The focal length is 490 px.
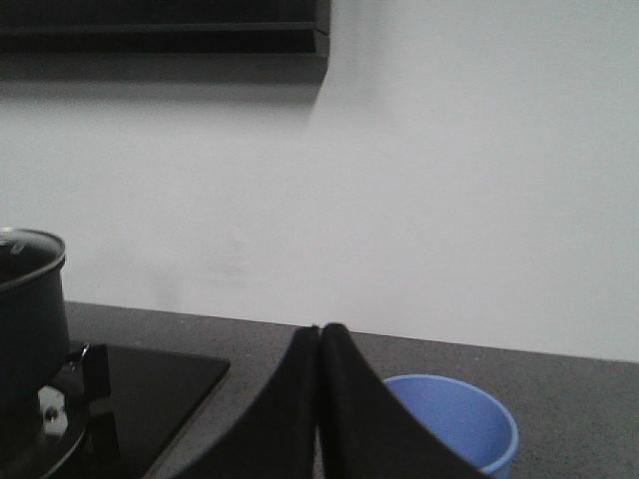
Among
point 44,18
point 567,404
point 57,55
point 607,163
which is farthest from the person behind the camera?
point 57,55

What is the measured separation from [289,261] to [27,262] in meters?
0.275

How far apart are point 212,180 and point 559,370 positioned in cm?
42.5

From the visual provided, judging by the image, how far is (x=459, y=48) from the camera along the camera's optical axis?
47.5cm

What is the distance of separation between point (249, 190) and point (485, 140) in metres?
0.263

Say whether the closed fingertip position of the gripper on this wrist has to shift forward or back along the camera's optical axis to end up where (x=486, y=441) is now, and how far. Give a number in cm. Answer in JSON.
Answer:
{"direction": "forward", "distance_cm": 14.7}

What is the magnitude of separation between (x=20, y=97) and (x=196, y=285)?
0.317 m

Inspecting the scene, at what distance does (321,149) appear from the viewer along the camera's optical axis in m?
0.534

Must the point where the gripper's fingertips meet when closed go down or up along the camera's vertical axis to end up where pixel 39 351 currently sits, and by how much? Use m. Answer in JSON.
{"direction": "down", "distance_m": 0.054}

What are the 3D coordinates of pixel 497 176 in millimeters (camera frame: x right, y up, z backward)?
(177, 54, -497)

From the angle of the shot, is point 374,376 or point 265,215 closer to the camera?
point 374,376

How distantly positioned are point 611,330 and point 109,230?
588mm

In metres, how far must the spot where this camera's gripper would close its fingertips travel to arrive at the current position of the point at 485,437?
0.191

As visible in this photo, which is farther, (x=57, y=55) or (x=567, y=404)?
(x=57, y=55)

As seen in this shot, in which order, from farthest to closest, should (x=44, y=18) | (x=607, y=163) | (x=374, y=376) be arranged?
(x=44, y=18) > (x=607, y=163) > (x=374, y=376)

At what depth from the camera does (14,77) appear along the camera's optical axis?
0.602m

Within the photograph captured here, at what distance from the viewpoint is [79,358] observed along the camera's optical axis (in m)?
0.402

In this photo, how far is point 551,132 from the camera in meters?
0.475

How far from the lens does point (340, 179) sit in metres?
0.537

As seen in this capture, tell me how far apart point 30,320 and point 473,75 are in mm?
430

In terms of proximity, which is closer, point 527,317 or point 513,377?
point 513,377

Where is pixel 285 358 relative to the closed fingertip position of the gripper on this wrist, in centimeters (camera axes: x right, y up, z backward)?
(-0.8, 0.7, 2.3)

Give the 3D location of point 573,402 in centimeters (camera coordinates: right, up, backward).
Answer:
(22.5, -15.6, -44.3)

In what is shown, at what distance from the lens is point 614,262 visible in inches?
19.36

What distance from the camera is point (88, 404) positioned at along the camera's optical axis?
1.365 feet

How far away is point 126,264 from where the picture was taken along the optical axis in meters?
0.627

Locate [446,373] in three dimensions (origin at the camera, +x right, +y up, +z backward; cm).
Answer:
(12.3, -14.4, -49.0)
